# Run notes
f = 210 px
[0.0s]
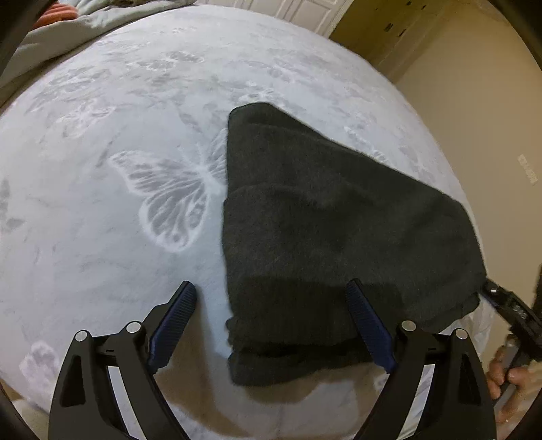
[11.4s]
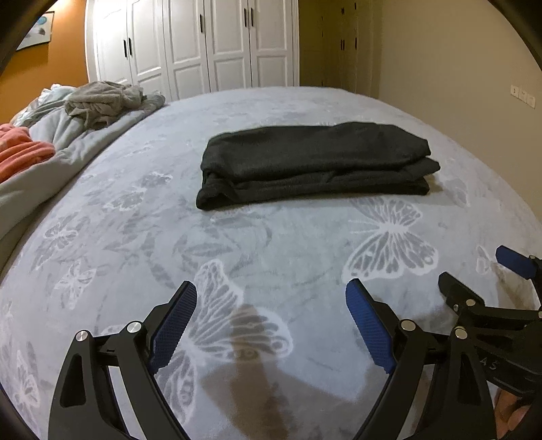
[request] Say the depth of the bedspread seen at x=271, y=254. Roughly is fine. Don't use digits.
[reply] eighteen centimetres
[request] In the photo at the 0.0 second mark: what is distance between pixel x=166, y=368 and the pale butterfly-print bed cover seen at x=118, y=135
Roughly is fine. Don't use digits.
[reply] nineteen centimetres
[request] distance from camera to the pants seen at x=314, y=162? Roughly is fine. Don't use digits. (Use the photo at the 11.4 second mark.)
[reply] twenty-three centimetres
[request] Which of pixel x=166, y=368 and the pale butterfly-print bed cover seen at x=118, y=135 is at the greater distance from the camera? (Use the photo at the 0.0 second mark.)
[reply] the pale butterfly-print bed cover seen at x=118, y=135
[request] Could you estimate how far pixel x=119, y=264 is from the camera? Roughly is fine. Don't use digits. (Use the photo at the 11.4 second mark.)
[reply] seventeen centimetres
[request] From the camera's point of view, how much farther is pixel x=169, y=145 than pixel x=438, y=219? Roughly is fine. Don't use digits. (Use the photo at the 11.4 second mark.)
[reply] twenty-three centimetres
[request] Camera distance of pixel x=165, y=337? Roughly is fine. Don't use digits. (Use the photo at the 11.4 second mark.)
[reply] seven centimetres
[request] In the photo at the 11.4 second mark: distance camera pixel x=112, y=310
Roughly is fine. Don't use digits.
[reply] fourteen centimetres
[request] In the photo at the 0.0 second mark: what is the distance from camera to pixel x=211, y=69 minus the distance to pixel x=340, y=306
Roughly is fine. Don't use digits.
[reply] twelve centimetres
